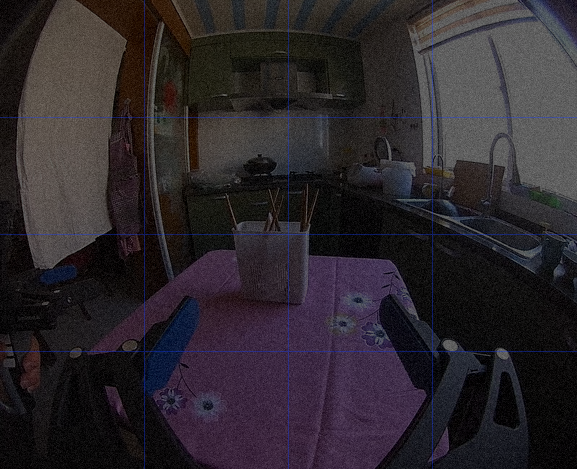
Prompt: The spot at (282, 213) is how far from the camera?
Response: Close to 1.95 meters.

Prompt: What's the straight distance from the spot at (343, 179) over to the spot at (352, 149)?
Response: Best guess: 0.50 meters.

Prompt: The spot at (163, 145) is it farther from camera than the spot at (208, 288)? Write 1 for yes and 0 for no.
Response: 1

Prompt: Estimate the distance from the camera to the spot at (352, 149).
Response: Depth: 2.29 meters.

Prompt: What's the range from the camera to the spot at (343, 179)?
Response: It's 2.10 meters away.

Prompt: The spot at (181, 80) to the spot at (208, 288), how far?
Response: It comes to 1.98 meters.

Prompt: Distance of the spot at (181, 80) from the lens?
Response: Depth: 1.48 meters.

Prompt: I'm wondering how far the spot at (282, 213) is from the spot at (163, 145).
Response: Roughly 1.15 meters in a straight line.

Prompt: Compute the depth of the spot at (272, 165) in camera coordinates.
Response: 1.98 meters or so.

